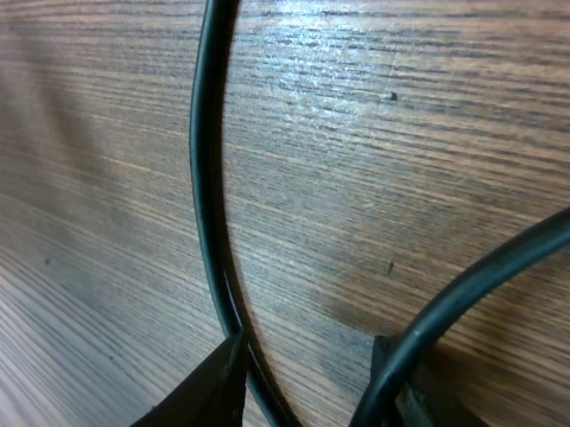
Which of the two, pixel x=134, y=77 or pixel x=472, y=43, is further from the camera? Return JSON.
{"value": "pixel x=134, y=77"}
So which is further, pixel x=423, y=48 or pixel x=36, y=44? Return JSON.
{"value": "pixel x=36, y=44"}
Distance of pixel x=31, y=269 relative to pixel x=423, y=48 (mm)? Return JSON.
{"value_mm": 221}
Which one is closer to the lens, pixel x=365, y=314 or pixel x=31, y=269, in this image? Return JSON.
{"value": "pixel x=365, y=314"}
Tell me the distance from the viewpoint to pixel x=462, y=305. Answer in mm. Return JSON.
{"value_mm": 73}
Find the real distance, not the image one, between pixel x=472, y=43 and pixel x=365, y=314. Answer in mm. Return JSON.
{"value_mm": 67}
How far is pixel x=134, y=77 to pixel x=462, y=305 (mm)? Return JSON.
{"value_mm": 120}
